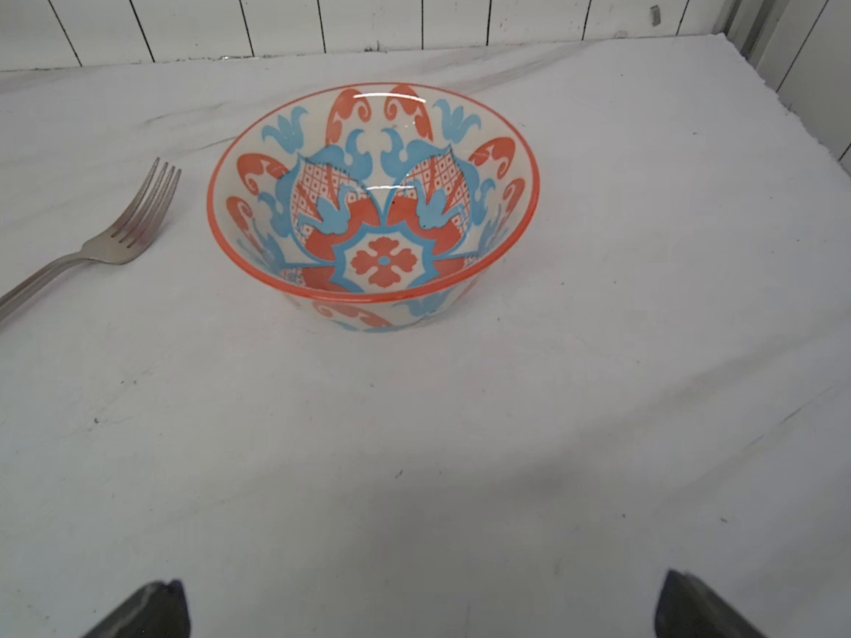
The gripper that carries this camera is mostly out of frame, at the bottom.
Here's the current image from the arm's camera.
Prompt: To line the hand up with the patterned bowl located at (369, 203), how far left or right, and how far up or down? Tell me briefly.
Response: 0.026 m left and 0.031 m up should do it.

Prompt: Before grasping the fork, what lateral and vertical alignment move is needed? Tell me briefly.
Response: That's 0.145 m left and 0.016 m up.

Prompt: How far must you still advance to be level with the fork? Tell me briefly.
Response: Approximately 0.169 m.

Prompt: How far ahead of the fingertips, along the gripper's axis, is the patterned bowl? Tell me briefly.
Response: 0.176 m forward.

